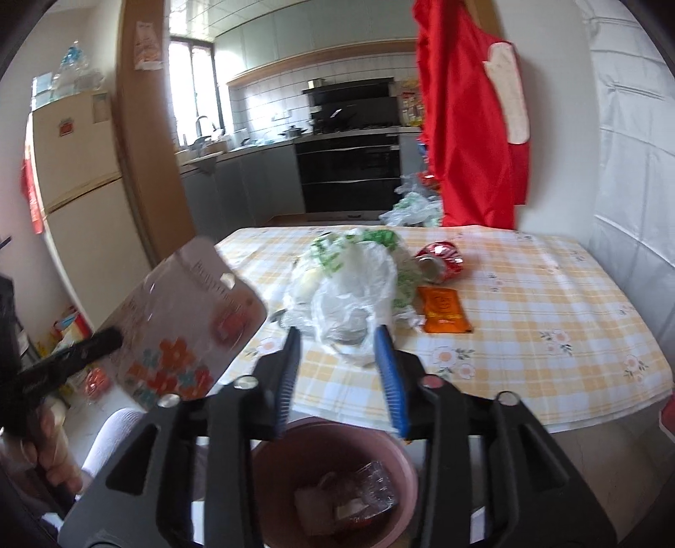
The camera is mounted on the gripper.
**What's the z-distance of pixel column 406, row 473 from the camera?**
approximately 0.28 m

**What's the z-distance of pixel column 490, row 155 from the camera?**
approximately 0.55 m

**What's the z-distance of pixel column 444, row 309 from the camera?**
approximately 0.40 m

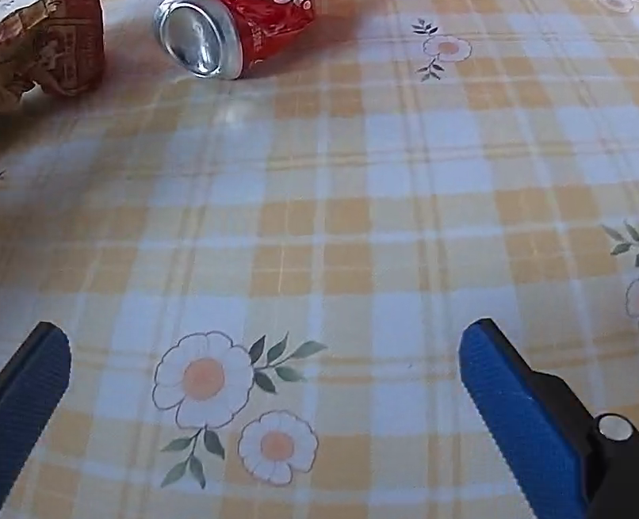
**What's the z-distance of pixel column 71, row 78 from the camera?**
approximately 0.28 m

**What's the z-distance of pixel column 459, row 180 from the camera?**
approximately 0.21 m

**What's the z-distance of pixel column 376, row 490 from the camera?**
approximately 0.15 m

